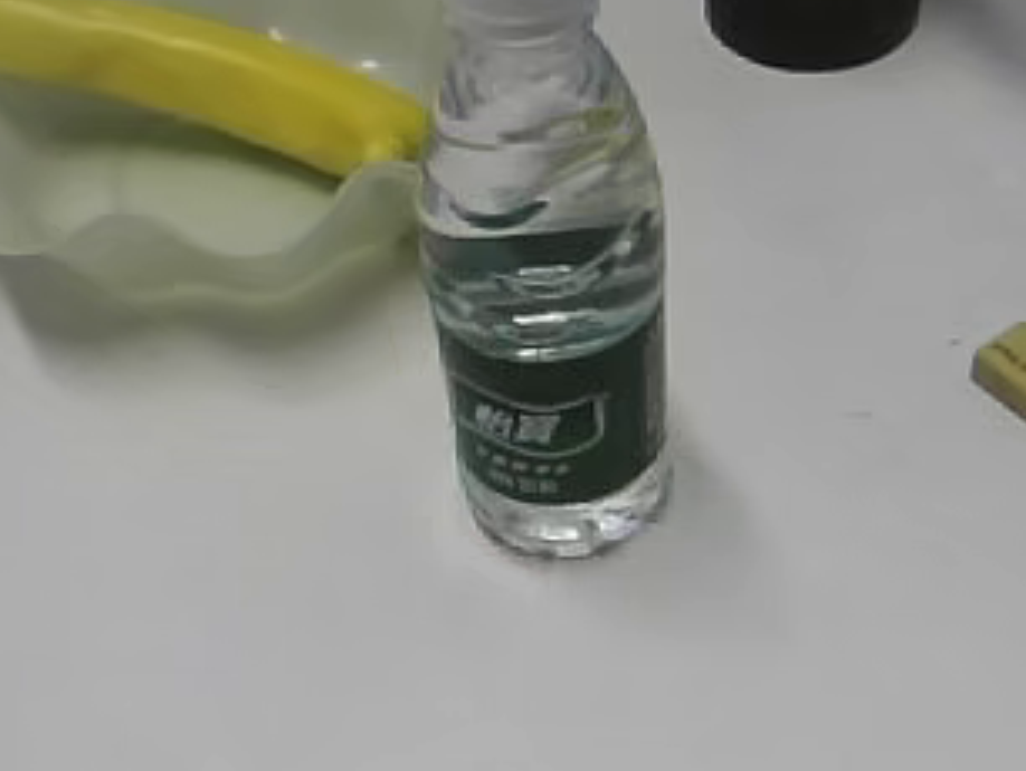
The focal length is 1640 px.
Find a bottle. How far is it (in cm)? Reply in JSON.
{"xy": [538, 273], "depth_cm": 37.2}
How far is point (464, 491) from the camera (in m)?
0.452
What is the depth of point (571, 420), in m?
0.406
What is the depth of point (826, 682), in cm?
42.2
